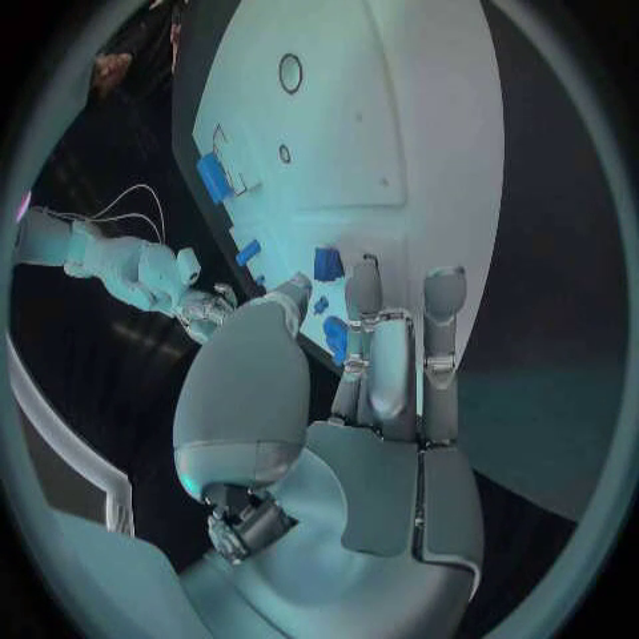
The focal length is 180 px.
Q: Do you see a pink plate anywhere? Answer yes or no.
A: no
Q: between the small blue block seen at column 329, row 264 and the spot at pixel column 396, row 164 which is further from camera
A: The more distant is the small blue block seen at column 329, row 264.
